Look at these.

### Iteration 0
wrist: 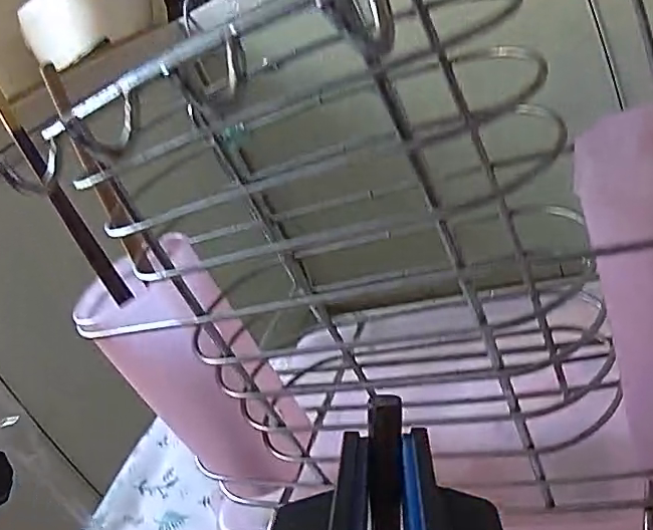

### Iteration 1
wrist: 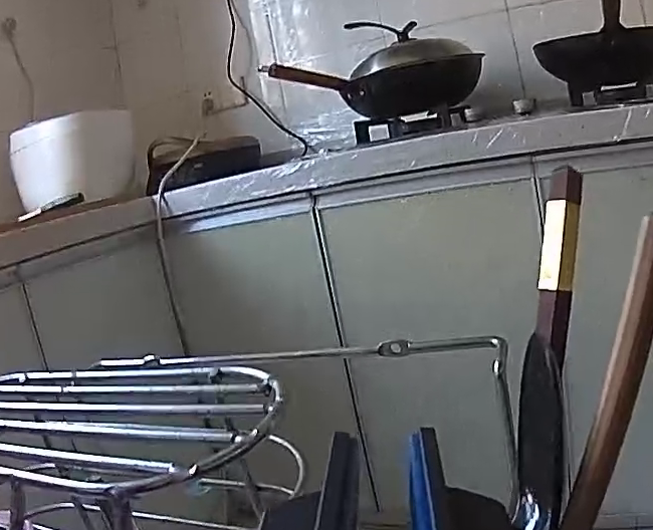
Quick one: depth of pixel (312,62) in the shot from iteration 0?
111.4 centimeters

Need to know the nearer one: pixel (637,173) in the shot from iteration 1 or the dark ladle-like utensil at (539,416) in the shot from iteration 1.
The dark ladle-like utensil at (539,416) in the shot from iteration 1

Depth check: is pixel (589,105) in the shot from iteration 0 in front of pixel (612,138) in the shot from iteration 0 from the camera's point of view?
No

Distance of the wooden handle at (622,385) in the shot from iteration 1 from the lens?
10.5 centimeters

